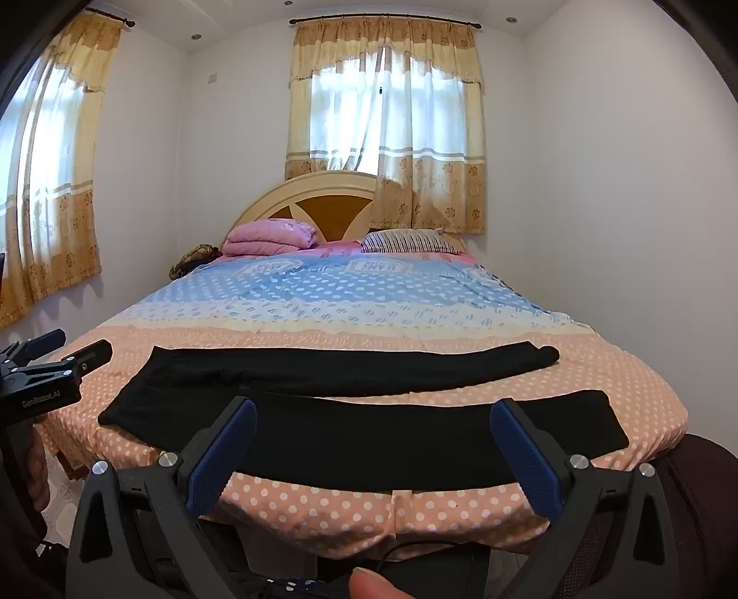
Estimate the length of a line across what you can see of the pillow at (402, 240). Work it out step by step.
True span ≈ 53.5 cm
Edges: (364, 240), (448, 242)
Apparent span = √((448 − 364)² + (242 − 240)²) = 84 px
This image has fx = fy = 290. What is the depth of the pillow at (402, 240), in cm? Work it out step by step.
Distance from the camera = focal length × true span ÷ apparent span = 290 × 53.5 ÷ 84 = 184.7 cm
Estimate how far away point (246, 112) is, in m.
1.674
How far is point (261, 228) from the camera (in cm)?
164.3
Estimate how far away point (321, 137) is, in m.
1.759
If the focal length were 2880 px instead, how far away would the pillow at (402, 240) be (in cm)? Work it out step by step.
Distance from the camera = focal length × true span ÷ apparent span = 2880 × 53.5 ÷ 84 = 1834.3 cm
